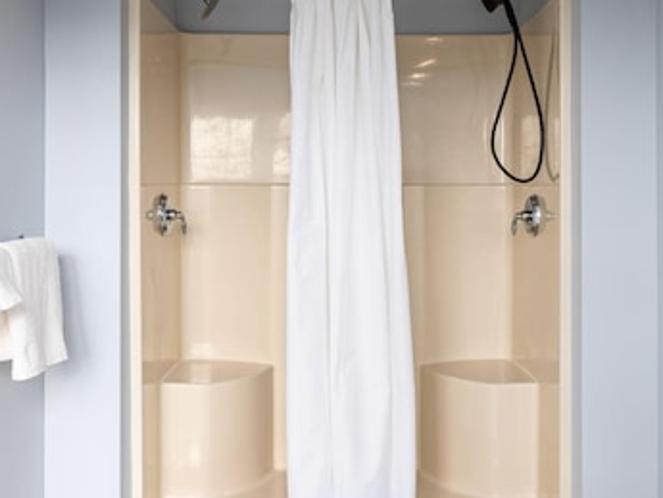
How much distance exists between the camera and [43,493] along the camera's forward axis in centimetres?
261

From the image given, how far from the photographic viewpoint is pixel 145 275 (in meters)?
2.80

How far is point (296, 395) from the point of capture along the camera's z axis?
2644mm

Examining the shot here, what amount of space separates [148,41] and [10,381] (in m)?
1.25

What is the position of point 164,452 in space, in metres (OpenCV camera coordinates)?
(-0.61, 0.74, 2.98)

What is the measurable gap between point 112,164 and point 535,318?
1643mm

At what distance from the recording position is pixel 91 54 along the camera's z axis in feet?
8.43

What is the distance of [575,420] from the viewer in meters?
2.66

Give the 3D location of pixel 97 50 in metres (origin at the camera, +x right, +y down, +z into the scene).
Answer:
(-0.74, -0.63, 2.57)

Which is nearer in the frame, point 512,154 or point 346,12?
point 346,12

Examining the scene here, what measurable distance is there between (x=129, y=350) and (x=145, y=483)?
470mm

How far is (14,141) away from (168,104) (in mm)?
956

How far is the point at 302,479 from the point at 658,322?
125 cm

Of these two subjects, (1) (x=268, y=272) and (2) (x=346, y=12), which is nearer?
(2) (x=346, y=12)

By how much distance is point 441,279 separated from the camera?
11.6ft

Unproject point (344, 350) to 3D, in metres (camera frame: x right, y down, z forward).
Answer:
(0.04, 0.33, 2.64)

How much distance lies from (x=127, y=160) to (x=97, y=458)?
3.15 feet

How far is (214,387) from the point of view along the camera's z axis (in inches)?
117

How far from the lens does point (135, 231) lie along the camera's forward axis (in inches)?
106

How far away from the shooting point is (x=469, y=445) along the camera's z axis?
3.02 meters

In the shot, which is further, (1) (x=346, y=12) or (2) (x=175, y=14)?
(2) (x=175, y=14)
